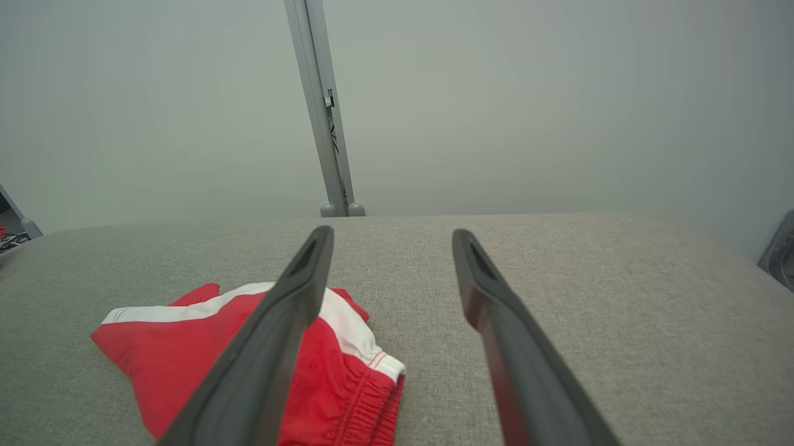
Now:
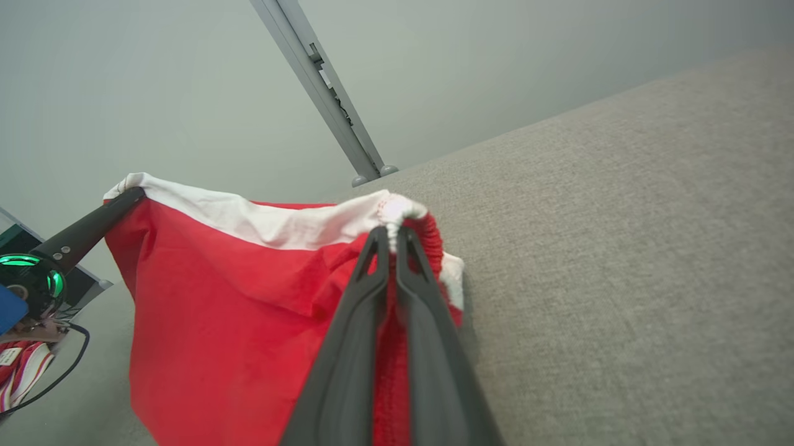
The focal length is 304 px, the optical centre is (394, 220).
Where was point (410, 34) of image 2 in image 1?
[409, 112]
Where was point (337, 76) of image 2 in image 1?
[341, 119]
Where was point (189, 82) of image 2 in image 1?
[209, 75]
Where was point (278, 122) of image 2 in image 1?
[275, 136]
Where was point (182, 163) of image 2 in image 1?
[167, 137]
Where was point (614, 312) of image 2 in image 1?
[480, 350]
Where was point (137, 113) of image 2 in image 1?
[145, 81]
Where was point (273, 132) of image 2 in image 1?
[267, 142]
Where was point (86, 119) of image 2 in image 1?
[90, 66]
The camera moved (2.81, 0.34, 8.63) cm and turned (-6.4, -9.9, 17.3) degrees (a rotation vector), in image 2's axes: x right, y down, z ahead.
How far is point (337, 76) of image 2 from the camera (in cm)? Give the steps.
Match in image 1: (341, 119)
Lens distortion: small
With the camera's turn undone = (341, 119) rotated by (6.4, 9.9, -17.3) degrees = (359, 96)
Disparity in x = 359 - 337 = 22 px
Pixels from centre = 359 - 394 = -35 px
Depth = (focal length × move right - pixels from centre × move ahead) / disparity = (304 × 2.81 - (-35) × 8.63) / 22 = (854.24 - (-302.05)) / 22 = 1156.29 / 22 = 52.6 cm
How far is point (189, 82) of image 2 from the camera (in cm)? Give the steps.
Match in image 1: (209, 75)
Lens distortion: small
With the camera's turn undone = (209, 75) rotated by (6.4, 9.9, -17.3) degrees = (231, 100)
Disparity in x = 231 - 189 = 42 px
Pixels from centre = 231 - 394 = -163 px
Depth = (focal length × move right - pixels from centre × move ahead) / disparity = (304 × 2.81 - (-163) × 8.63) / 42 = (854.24 - (-1406.69)) / 42 = 2260.93 / 42 = 53.8 cm
